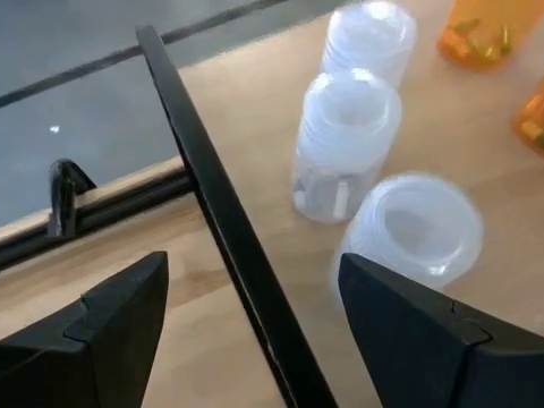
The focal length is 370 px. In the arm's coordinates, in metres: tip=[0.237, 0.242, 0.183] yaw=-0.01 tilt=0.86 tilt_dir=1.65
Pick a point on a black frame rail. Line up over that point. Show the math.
Black frame rail: at (224, 227)
Where the gripper would land: (263, 285)
Offset right in the picture ≈ -0.013 m
Offset up in the picture ≈ 0.022 m
Picture right, in the arm's axes = (cos(yaw), sin(yaw)) = (cos(-0.01), sin(-0.01)) = (1.000, -0.010)
Picture up, in the arm's axes = (-sin(yaw), cos(yaw)) = (0.010, 1.000)
Move = offset right · picture right + offset up · picture up = -0.013 · (1.000, -0.010) + 0.022 · (0.010, 1.000) = (-0.013, 0.022) m
Goal = tip + move = (0.237, 0.242) + (-0.013, 0.022) = (0.224, 0.264) m
Distance to move = √((-0.013)² + 0.022²) = 0.026 m
Lined up already (within 0.02 m)? 0.026 ≥ 0.02, so no
